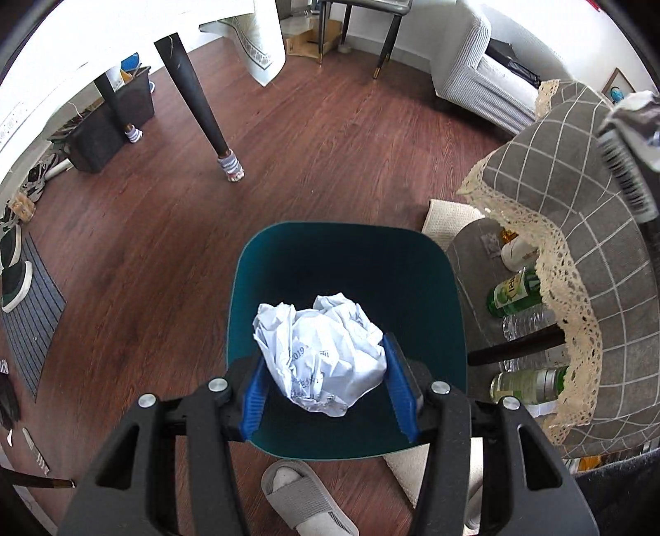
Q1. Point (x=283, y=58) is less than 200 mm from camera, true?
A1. no

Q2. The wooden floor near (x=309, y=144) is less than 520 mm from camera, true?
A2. no

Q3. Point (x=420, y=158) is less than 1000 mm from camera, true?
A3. yes

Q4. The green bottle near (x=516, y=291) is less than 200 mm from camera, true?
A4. no

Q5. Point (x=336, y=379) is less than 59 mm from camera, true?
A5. no

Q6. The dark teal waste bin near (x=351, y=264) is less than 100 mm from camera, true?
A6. no

